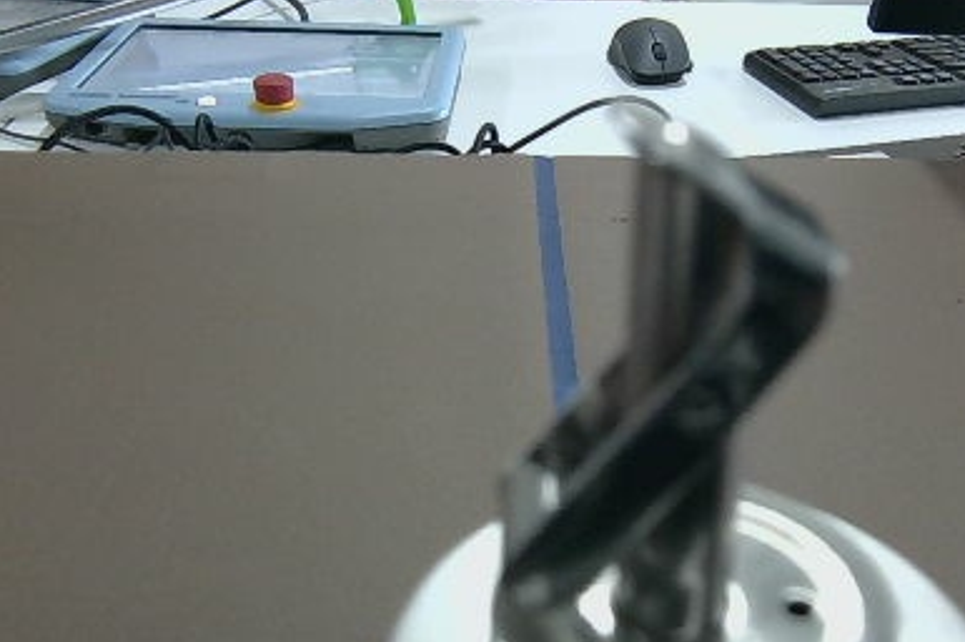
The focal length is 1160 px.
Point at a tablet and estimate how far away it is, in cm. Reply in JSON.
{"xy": [281, 84], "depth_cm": 83.4}
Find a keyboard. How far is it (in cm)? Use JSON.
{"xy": [911, 71], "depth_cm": 102.9}
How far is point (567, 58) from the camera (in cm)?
107.2
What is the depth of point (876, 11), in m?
0.708
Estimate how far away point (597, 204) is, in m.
0.565
